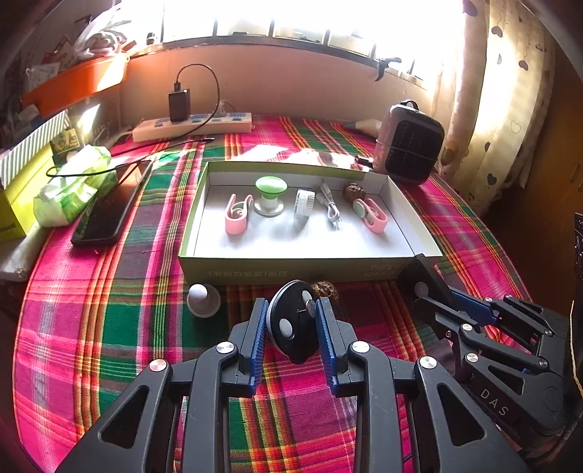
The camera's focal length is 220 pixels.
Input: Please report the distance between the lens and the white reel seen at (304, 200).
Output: about 8.9 inches
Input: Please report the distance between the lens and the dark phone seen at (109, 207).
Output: about 8.0 inches
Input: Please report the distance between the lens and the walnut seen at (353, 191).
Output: about 10.3 inches
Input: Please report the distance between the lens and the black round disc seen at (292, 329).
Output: about 4.1 inches
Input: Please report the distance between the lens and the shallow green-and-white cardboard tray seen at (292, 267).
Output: about 6.5 inches
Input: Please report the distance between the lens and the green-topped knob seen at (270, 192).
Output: about 8.5 inches
